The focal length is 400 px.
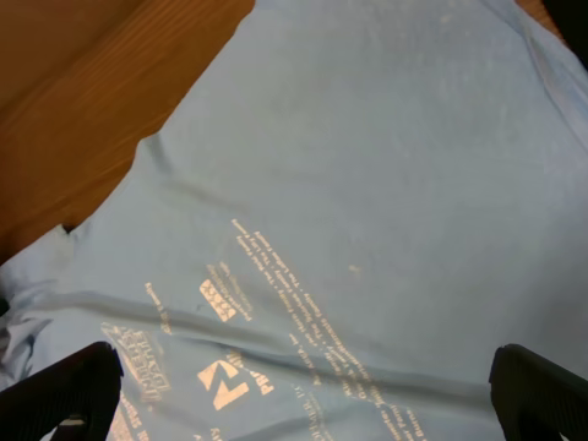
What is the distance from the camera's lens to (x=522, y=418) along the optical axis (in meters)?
0.08

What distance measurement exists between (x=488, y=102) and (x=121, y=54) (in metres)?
0.38

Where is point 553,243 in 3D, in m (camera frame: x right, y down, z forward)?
(0.159, 0.014, 0.238)

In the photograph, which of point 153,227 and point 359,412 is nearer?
point 359,412

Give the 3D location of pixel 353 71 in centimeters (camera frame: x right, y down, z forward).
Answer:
(4.7, -11.6, 30.7)

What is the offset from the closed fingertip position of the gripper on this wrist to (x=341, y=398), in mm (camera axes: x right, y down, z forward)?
(33, 100, 203)

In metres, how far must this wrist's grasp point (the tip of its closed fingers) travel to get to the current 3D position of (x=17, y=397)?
0.06

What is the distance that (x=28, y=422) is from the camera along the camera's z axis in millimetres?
66

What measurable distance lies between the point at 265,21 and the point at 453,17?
161 millimetres

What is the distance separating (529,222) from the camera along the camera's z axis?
0.24 metres

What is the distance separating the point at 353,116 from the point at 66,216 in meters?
0.36

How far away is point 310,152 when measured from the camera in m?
0.32

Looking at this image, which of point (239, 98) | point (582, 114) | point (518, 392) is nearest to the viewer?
point (518, 392)

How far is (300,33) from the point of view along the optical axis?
0.33 meters

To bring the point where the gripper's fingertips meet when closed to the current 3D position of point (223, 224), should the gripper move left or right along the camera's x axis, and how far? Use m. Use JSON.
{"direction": "left", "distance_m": 0.065}

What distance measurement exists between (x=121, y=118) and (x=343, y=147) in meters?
0.26

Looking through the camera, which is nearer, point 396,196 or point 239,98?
point 396,196

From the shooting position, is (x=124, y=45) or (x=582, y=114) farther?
(x=124, y=45)

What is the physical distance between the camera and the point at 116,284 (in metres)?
0.42

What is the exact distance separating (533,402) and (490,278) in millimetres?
194

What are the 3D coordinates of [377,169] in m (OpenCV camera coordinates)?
(0.063, -0.038, 0.294)

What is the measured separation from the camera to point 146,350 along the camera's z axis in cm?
39.6

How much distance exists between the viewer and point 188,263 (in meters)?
0.38

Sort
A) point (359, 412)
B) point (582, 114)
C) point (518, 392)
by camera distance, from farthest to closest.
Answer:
point (359, 412), point (582, 114), point (518, 392)

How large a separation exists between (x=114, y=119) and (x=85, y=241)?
0.460 feet

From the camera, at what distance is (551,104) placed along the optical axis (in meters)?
0.24

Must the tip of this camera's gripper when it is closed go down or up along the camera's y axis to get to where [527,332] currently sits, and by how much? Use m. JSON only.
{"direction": "down", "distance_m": 0.036}
